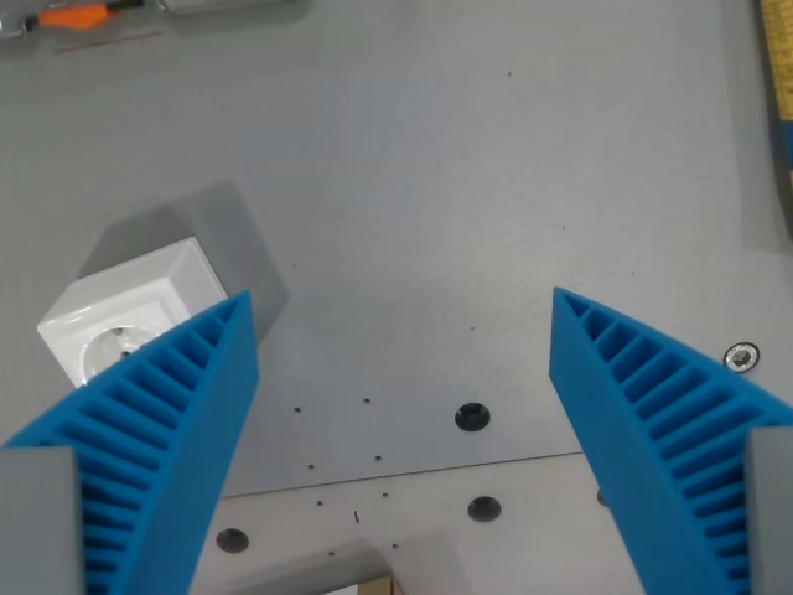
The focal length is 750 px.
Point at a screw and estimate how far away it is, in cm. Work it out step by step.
Position in the image: (740, 357)
Endpoints: (728, 349), (757, 364)
Size in pixels = √((757 − 728)² + (364 − 349)²) = 33 px
Physical size ≈ 1.7 cm
Depth = focal length × physical size ÷ size in pixels = 750 × 1.7 ÷ 33 = 38.6 cm
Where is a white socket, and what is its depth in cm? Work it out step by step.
Position in the image: (130, 304)
Endpoints: (50, 349), (205, 257)
Size in pixels = √((205 − 50)² + (349 − 257)²) = 180 px
Physical size ≈ 7.5 cm
Depth = focal length × physical size ÷ size in pixels = 750 × 7.5 ÷ 180 = 31.2 cm
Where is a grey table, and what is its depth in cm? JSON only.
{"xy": [408, 186], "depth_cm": 33.3}
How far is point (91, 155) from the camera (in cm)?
32.5
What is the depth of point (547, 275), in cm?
35.2
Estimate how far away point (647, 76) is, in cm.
31.4
